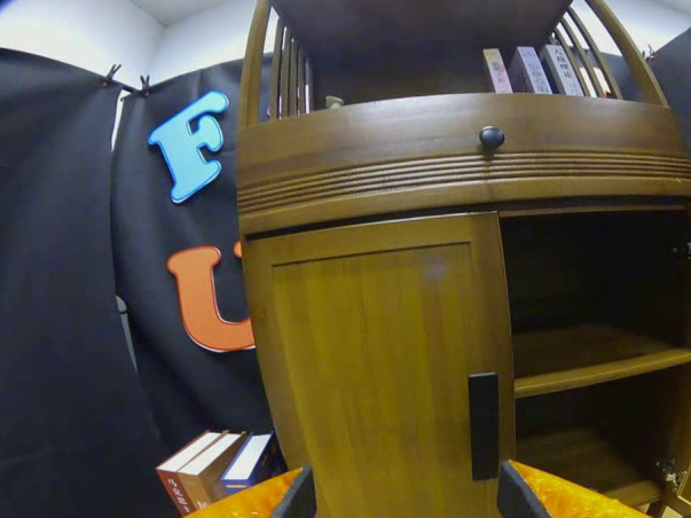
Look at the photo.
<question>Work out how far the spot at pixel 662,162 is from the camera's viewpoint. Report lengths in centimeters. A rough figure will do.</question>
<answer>About 30 centimeters</answer>
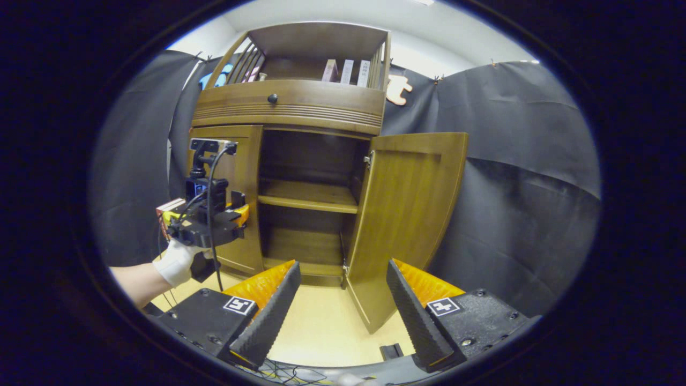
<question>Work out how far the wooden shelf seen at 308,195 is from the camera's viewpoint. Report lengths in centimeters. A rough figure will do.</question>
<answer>About 54 centimeters</answer>
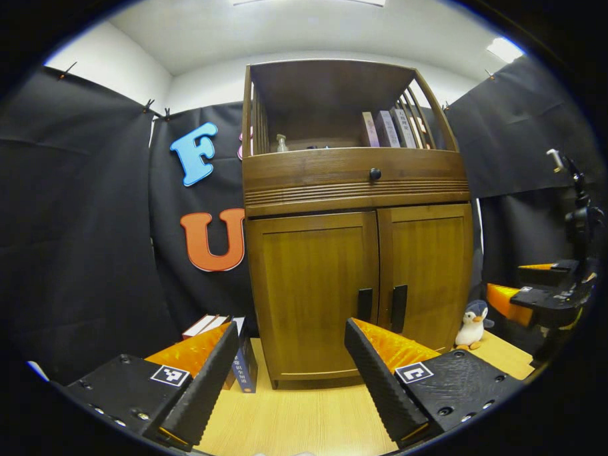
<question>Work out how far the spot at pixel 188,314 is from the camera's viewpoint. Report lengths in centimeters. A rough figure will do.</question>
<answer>About 84 centimeters</answer>
